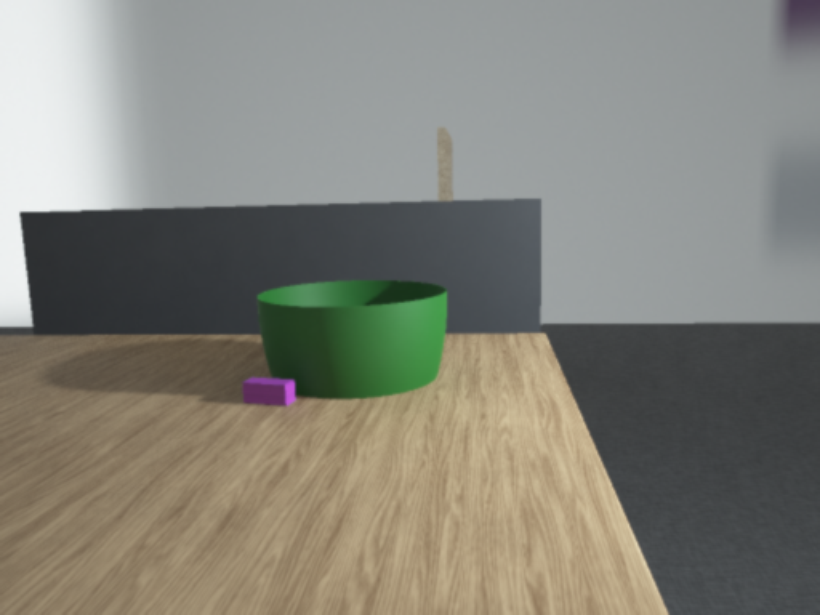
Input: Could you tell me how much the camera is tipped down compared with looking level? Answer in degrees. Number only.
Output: 9
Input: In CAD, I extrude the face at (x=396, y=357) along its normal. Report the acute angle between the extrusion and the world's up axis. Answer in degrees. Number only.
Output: 82
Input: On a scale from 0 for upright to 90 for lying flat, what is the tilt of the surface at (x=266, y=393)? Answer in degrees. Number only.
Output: 1
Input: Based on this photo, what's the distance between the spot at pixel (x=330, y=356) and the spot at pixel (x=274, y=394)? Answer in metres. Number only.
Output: 0.08
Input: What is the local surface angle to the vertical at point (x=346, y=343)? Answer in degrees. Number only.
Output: 5
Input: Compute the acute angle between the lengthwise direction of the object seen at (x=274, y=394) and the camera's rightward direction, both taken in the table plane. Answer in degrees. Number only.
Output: 18
